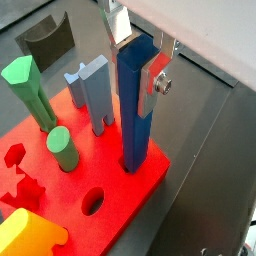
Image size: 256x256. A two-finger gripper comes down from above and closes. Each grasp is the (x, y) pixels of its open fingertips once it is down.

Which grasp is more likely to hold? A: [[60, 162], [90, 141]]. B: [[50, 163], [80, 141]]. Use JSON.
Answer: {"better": "B", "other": "finger_hits_object"}

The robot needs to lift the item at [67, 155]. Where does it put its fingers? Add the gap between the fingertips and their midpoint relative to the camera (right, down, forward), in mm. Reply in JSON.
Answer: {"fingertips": [[50, 166], [80, 138]], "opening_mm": 54, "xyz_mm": [-93, 27, 244]}

